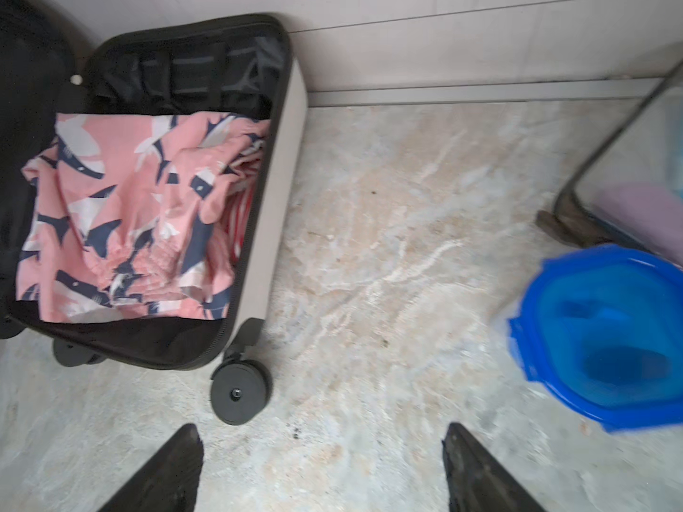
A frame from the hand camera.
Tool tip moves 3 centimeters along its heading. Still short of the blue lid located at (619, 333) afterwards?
Yes
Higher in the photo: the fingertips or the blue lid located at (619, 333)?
The blue lid located at (619, 333)
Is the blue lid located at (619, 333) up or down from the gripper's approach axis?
Down
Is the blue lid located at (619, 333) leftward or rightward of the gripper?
Right
